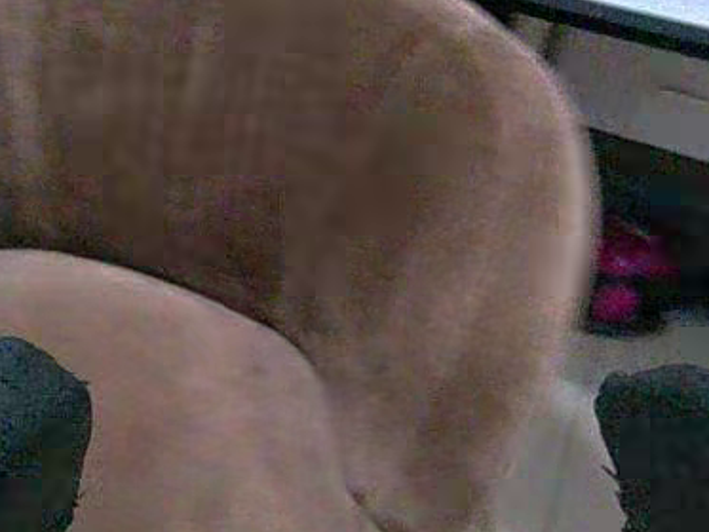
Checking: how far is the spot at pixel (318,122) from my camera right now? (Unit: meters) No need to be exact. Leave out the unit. 0.74
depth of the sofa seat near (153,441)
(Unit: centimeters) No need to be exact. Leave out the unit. 61
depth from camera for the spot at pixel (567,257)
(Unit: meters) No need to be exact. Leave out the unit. 0.55
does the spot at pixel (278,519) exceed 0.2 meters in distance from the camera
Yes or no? Yes
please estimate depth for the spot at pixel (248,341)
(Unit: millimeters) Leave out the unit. 782
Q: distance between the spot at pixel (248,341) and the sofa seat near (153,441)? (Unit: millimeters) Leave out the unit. 190
